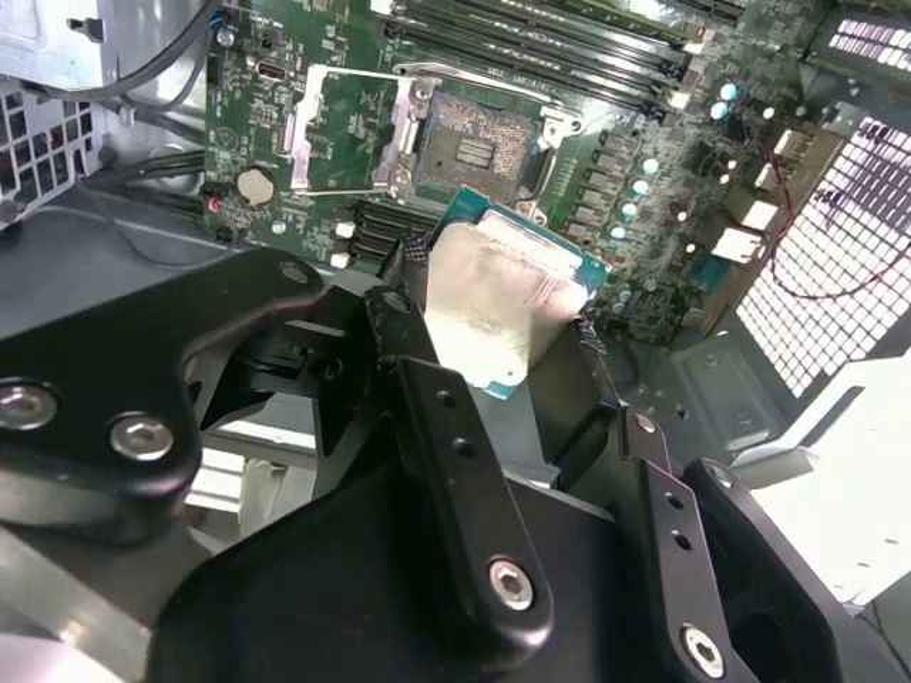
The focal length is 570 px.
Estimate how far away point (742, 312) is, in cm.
31.1
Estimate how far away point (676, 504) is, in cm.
9.4
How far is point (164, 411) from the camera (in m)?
0.065
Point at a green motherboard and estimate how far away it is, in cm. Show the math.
Position in the image: (605, 120)
Opposite edges: (207, 172), (749, 172)
Apparent size = 749 − 207 = 542 px
Physical size ≈ 29.9 cm
Distance = focal length × physical size / apparent size = 570 × 29.9 / 542 = 31.4 cm
